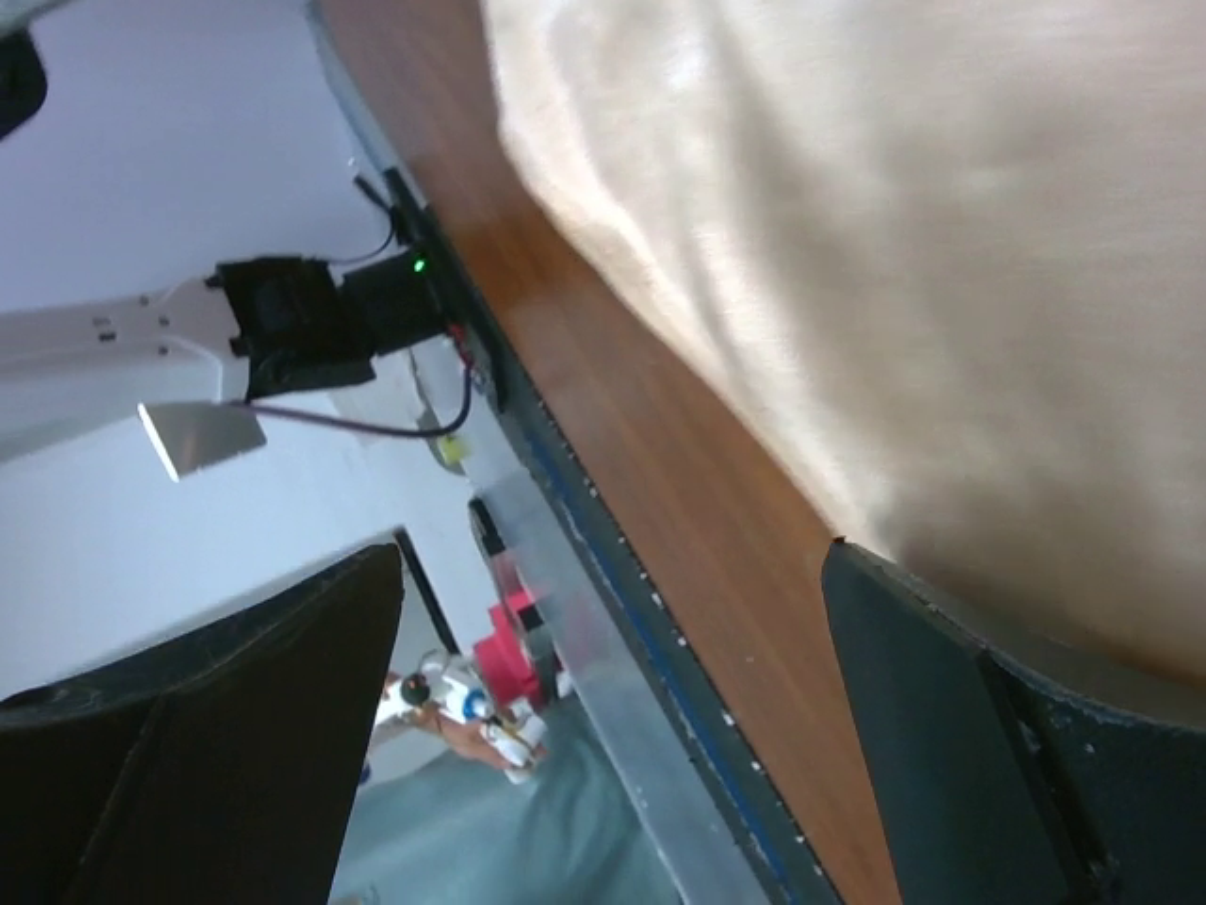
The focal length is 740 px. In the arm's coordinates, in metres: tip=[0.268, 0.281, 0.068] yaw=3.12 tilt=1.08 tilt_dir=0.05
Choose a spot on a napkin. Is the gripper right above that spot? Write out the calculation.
Napkin: pixel (907, 227)
Where the gripper would land: (828, 451)
Offset right in the image ≈ 0.000 m
Offset up in the image ≈ 0.059 m
Image right, in the arm's axes = (cos(yaw), sin(yaw)) = (cos(3.12), sin(3.12)) = (-1.000, 0.022)
Image up, in the arm's axes = (-sin(yaw), cos(yaw)) = (-0.022, -1.000)
Move = offset right × image right + offset up × image up = 0.000 × (-1.000, 0.022) + 0.059 × (-0.022, -1.000) = (-0.001, -0.059) m
Goal = tip + move = (0.268, 0.281) + (-0.001, -0.059) = (0.267, 0.222) m
Length of the move = √((-0.001)² + (-0.059)²) = 0.059 m
Lined up (within 0.02 m)? 0.059 ≥ 0.02, so no
